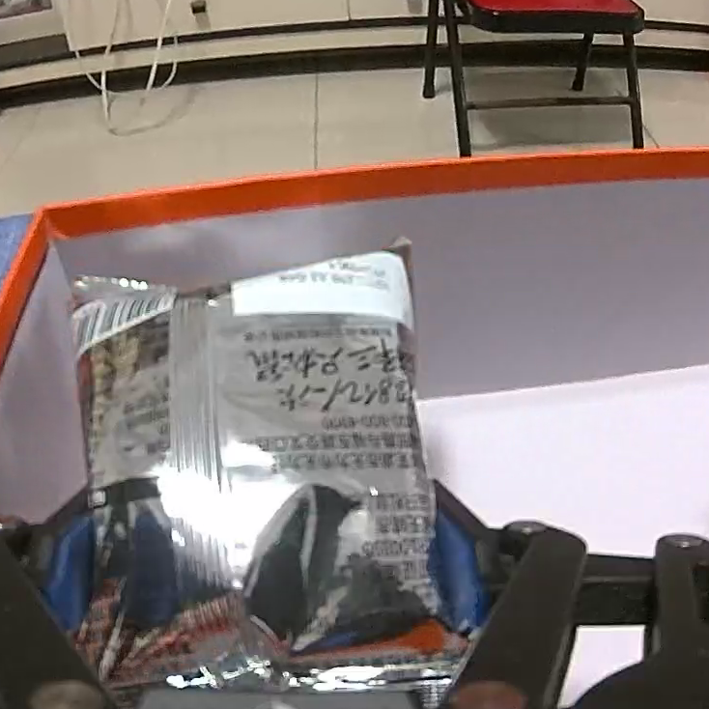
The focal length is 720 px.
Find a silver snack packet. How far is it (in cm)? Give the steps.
Position in the image: (255, 452)
Opposite edges: (90, 498), (424, 464)
Apparent span = √((424 - 90)² + (498 - 464)²) = 336 px
Real span ≈ 6.0 cm
Distance from the camera = focal length × real span / apparent span = 720 × 6.0 / 336 = 12.9 cm
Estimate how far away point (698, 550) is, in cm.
8.8
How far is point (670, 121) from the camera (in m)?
1.183
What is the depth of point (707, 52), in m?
1.275
